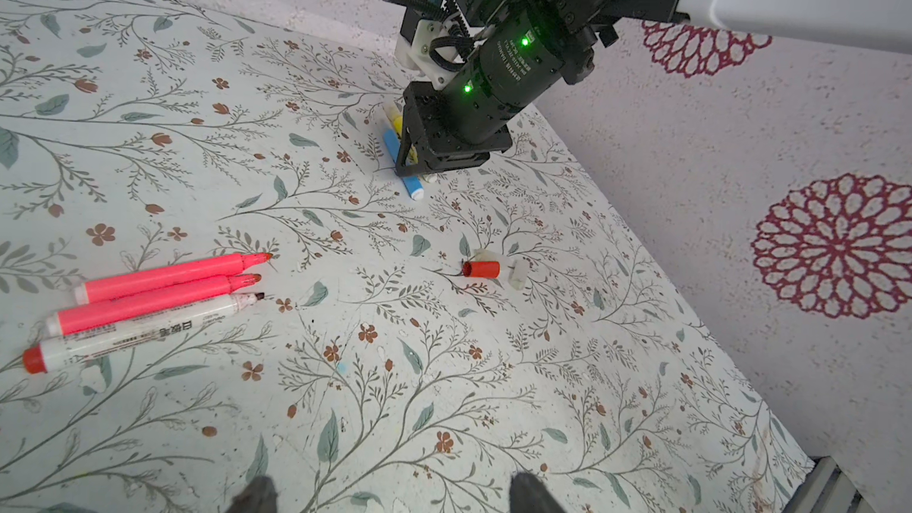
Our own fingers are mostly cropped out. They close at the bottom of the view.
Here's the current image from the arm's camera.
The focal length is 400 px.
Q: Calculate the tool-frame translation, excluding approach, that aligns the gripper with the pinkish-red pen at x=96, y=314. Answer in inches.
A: It's 6.7 in left and 1.5 in down.
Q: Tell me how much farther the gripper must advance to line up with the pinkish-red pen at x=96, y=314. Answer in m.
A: 0.135 m ahead.
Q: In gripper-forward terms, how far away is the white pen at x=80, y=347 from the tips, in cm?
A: 11.8 cm forward.
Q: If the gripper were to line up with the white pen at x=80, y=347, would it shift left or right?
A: I'm going with left.
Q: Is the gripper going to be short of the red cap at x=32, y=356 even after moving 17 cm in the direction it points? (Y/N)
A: N
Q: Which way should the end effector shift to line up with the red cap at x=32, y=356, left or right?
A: I'm going with left.
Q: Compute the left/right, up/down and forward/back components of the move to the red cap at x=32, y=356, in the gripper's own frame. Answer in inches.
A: Move 7.3 in left, 1.7 in down and 4.2 in forward.
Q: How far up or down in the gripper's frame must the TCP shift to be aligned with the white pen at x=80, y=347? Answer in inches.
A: The gripper should go 1.9 in down.
